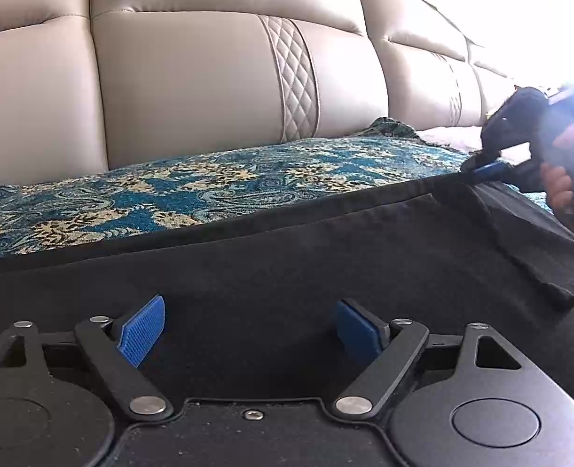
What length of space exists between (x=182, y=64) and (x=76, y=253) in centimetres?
39.9

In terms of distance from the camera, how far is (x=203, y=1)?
0.49 m

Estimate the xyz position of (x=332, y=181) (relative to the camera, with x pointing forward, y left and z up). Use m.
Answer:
(0.334, -0.044, 0.050)

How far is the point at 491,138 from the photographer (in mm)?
284

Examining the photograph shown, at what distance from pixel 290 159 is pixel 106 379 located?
0.35 meters

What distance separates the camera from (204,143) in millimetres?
514

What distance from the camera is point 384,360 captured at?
8.0cm

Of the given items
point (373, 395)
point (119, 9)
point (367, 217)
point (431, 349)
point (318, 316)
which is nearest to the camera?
point (373, 395)

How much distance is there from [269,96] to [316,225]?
1.279 ft

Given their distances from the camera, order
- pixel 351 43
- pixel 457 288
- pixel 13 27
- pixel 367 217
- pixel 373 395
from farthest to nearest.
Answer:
pixel 351 43, pixel 13 27, pixel 367 217, pixel 457 288, pixel 373 395

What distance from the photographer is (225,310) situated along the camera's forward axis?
0.16 metres

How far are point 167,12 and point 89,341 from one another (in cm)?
56.5

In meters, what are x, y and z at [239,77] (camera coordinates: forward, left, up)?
(0.522, 0.072, 0.250)

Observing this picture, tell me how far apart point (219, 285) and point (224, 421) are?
11.9cm

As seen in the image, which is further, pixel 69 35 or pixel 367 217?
pixel 69 35

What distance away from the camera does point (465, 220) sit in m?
0.27

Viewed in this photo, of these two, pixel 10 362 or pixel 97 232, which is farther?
pixel 97 232

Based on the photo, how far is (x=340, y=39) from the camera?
67.8 cm

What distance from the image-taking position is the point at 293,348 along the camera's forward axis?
0.14 meters

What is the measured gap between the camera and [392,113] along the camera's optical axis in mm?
820

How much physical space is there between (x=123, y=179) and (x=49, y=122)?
170 millimetres

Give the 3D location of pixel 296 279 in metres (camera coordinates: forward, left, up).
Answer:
(0.184, -0.005, -0.024)

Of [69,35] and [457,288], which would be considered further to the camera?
[69,35]
